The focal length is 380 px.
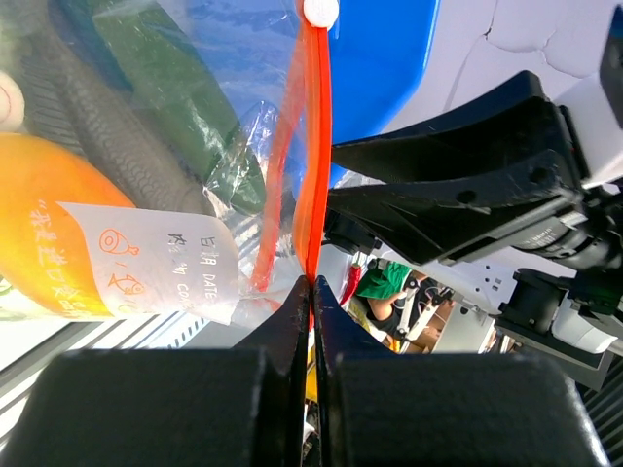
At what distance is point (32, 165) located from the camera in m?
0.15

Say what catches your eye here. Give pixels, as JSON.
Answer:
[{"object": "orange-red zipper", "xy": [313, 195]}]

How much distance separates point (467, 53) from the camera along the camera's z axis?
66.5 centimetres

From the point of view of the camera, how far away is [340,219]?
57.1cm

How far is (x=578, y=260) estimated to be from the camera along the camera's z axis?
25.5 cm

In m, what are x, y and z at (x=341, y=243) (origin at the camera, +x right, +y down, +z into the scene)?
(0.043, 0.020, 0.584)

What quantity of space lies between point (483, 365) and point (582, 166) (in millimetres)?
214

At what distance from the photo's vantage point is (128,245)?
0.494 ft

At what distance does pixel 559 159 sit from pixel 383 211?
0.10m

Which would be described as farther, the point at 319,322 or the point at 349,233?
the point at 349,233

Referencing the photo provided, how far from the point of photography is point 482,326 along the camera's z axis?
1.08m

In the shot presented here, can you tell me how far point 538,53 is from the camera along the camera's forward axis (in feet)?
2.00

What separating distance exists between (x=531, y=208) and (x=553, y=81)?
0.56 m

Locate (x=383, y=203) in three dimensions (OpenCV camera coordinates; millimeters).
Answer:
(42, -16, 229)

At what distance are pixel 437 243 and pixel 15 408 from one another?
368mm

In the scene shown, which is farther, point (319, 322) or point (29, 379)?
point (29, 379)

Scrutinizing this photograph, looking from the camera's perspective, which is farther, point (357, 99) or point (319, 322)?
point (357, 99)

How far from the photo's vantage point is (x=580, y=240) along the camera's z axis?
0.24 metres
